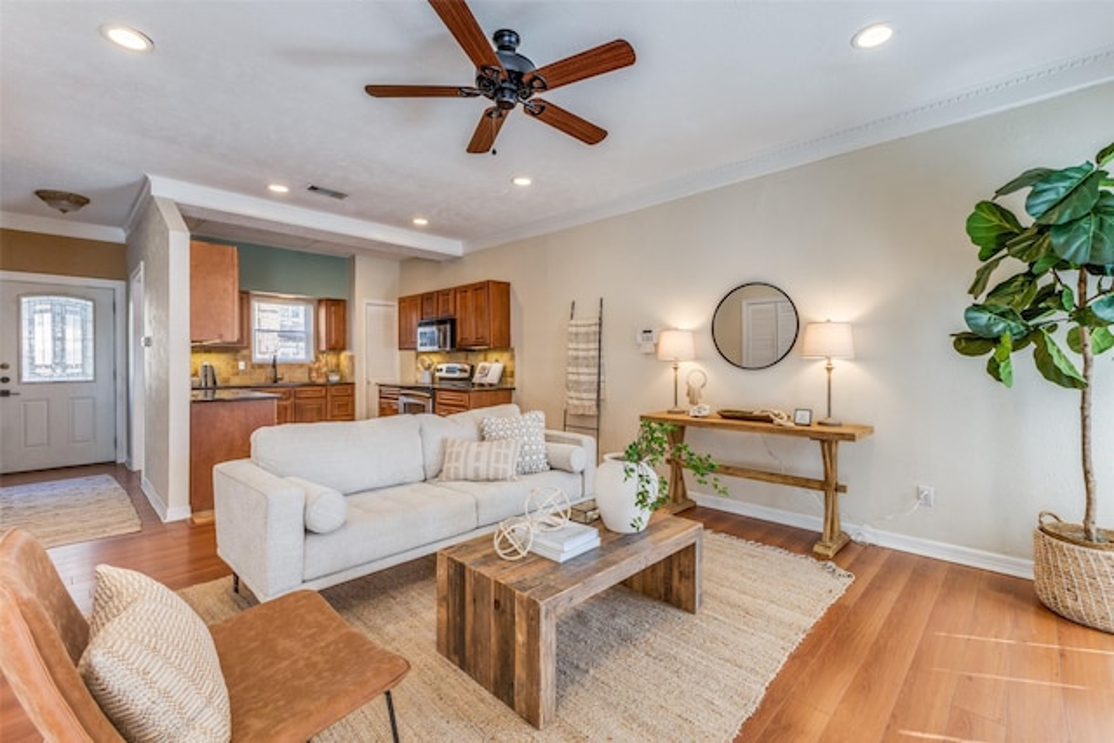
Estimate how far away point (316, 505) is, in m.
2.30
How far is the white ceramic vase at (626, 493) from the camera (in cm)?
227.9
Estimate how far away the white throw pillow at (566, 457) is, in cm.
352.1
